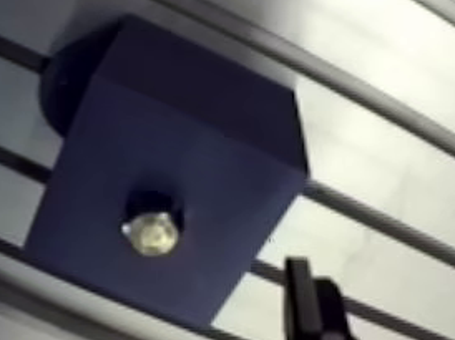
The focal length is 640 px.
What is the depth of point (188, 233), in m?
0.210
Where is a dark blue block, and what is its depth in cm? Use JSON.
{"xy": [178, 126], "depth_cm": 19.1}
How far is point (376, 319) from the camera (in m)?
0.328
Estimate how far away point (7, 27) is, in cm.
24.2
